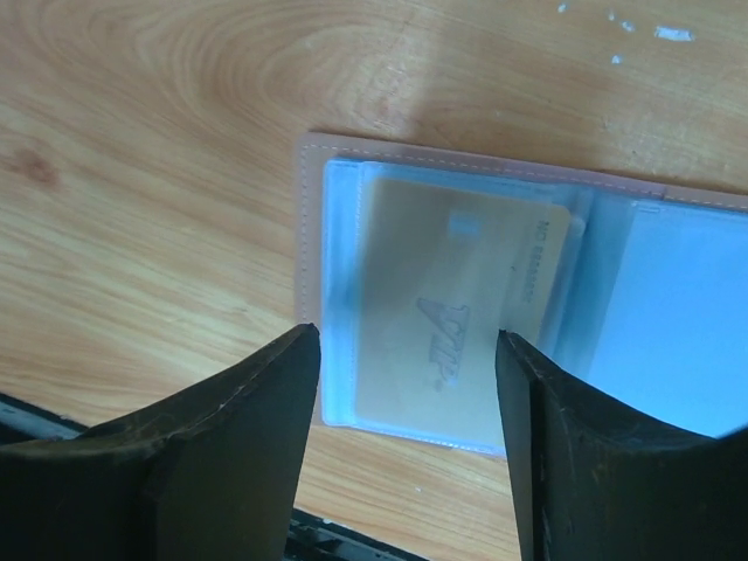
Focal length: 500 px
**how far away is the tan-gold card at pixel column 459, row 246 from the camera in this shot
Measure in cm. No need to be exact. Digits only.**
14

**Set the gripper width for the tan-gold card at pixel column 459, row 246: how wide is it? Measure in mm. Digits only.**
54

